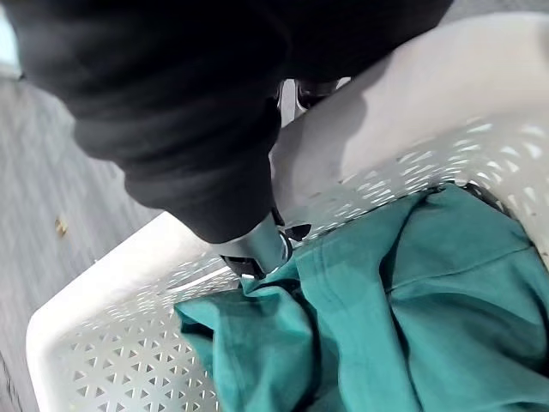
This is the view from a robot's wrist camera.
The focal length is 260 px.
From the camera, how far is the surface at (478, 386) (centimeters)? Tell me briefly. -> Maybe 10.6 centimetres.
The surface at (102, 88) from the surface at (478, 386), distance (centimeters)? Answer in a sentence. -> I'd say 16.0 centimetres.
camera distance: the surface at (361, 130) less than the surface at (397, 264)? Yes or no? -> yes
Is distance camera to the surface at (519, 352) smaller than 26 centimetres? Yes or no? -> yes
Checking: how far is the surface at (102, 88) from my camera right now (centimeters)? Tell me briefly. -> Roughly 4.0 centimetres from the viewpoint.
